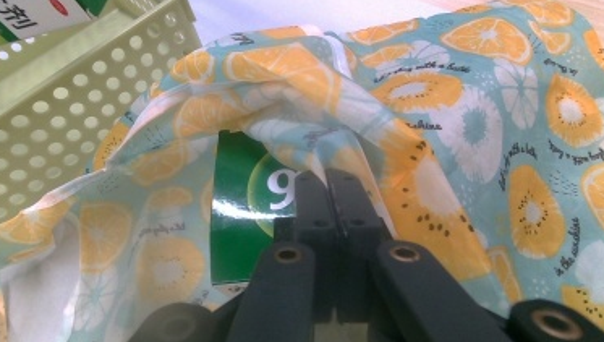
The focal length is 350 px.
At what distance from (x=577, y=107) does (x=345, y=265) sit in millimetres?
200

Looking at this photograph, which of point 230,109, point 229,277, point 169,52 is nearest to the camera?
point 229,277

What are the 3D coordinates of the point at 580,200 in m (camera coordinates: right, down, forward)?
(0.149, 0.016, 0.191)

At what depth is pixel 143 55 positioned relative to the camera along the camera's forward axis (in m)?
0.249

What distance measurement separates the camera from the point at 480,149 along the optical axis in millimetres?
165

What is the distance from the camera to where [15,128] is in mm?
217

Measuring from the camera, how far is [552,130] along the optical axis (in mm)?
198

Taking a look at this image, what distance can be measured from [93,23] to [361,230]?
1.404 ft

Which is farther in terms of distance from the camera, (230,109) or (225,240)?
(230,109)

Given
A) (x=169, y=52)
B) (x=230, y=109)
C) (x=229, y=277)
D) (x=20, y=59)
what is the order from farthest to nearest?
(x=20, y=59) > (x=169, y=52) > (x=230, y=109) > (x=229, y=277)

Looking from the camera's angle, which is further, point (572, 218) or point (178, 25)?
point (178, 25)

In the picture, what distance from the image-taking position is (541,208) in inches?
7.43

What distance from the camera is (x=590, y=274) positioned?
17.5 centimetres

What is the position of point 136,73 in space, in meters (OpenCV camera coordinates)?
(-0.121, -0.071, 0.254)

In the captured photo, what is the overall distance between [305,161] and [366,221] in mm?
54

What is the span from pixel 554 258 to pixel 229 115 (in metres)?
0.178

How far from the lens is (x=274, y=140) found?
14.5 centimetres

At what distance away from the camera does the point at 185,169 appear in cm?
17.6

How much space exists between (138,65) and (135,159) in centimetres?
10.7

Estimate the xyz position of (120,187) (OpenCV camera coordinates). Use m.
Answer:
(-0.095, 0.008, 0.181)

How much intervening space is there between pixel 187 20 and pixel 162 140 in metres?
0.127

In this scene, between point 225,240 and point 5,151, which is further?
point 5,151

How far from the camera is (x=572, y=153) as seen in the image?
0.199 metres
